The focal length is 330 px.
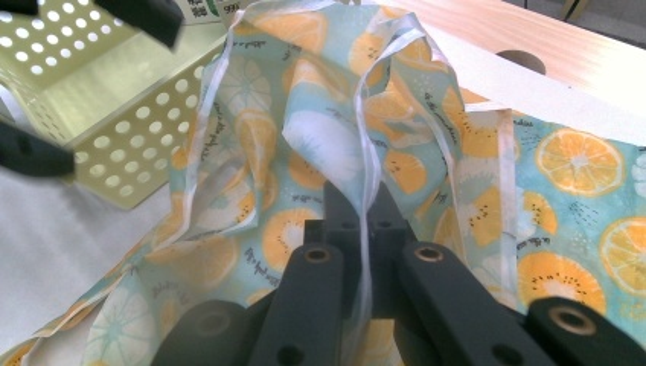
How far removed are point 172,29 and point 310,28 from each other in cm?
6.6

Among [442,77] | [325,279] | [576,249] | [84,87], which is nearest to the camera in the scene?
[325,279]

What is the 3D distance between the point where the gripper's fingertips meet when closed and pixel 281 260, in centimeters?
11.4

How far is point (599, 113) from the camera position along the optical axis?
10.11 inches

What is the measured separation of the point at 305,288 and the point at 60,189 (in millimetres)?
302

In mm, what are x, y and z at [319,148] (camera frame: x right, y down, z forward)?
(-1, -11, 109)

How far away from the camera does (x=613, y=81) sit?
0.961 feet

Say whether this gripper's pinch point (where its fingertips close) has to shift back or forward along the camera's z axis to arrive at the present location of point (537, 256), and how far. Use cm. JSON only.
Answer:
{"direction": "forward", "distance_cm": 7.8}

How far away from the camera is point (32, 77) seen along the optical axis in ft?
1.05

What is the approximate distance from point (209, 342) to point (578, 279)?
8.04 inches

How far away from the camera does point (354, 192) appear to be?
9.4cm

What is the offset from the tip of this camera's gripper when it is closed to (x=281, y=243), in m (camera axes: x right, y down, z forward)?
(-0.035, 0.033, 0.102)

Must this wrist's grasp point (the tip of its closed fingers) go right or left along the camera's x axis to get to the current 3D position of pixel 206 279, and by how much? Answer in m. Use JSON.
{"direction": "left", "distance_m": 0.082}

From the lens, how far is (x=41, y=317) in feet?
0.73

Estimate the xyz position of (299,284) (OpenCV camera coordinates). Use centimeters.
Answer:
(-0.4, 1.9, 6.3)

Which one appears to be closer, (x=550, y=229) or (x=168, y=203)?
(x=550, y=229)

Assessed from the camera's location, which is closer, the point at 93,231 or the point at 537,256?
the point at 537,256

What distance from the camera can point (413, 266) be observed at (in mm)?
68

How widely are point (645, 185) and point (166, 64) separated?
0.39 m

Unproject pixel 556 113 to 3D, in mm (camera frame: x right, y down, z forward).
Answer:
(186, -55, 261)

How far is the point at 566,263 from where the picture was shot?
0.605 ft

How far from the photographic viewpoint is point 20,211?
26.8cm

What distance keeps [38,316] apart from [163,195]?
0.365ft

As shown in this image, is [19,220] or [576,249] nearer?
[576,249]

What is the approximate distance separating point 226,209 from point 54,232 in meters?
0.15

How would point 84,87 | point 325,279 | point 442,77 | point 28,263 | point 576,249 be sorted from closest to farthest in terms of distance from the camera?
point 325,279 → point 442,77 → point 576,249 → point 28,263 → point 84,87

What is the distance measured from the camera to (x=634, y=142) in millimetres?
240
